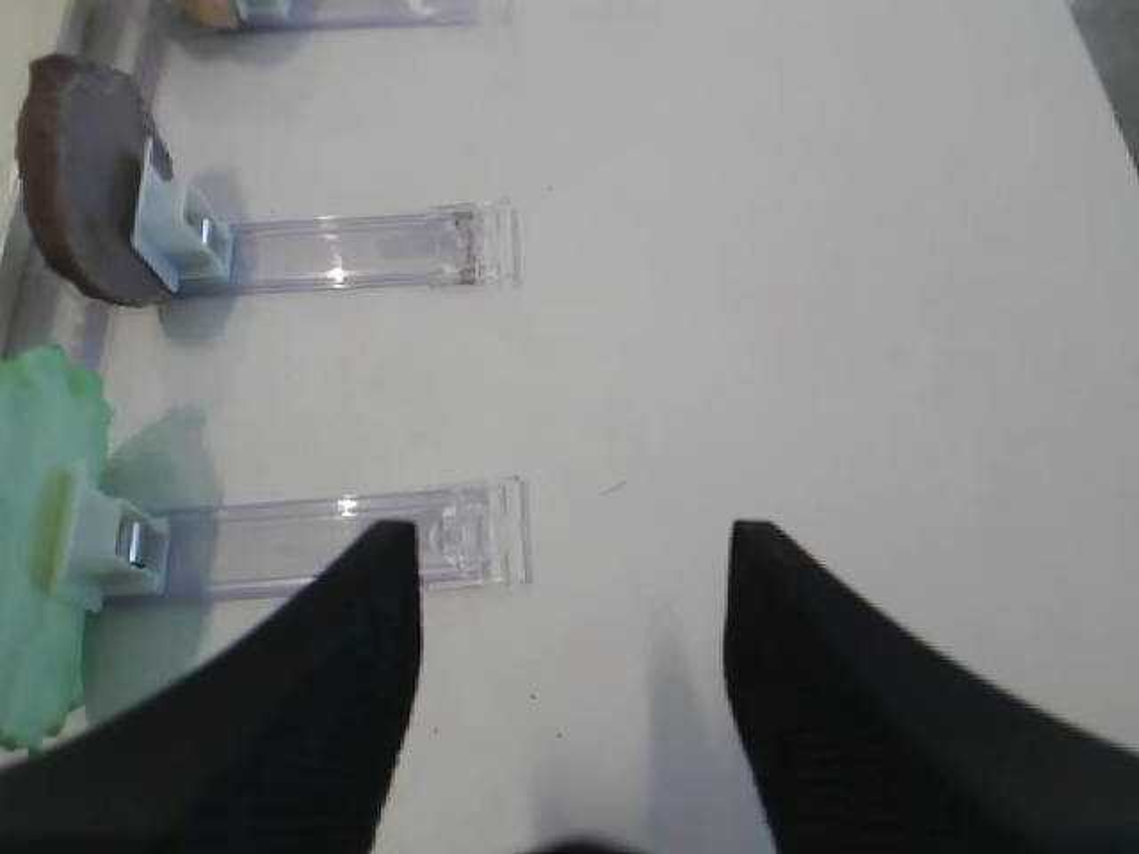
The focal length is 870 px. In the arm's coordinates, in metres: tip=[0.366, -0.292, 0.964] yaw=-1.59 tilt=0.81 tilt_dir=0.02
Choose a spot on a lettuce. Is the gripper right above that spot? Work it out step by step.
Lettuce: pixel (40, 536)
Going straight down, the gripper lands at: (589, 704)
Gap right in the picture ≈ -0.163 m
Gap up in the picture ≈ 0.043 m
Picture right, in the arm's axes = (cos(yaw), sin(yaw)) = (cos(-1.59), sin(-1.59)) = (-0.019, -1.000)
Picture up, in the arm's axes = (-sin(yaw), cos(yaw)) = (1.000, -0.019)
Move = gap right · picture right + gap up · picture up = -0.163 · (-0.019, -1.000) + 0.043 · (1.000, -0.019) = (0.046, 0.162) m
Target = tip + move = (0.366, -0.292) + (0.046, 0.162) = (0.412, -0.130) m
Length of the move = √(0.046² + 0.162²) = 0.168 m
Lined up (within 0.02 m)? 0.168 ≥ 0.02, so no
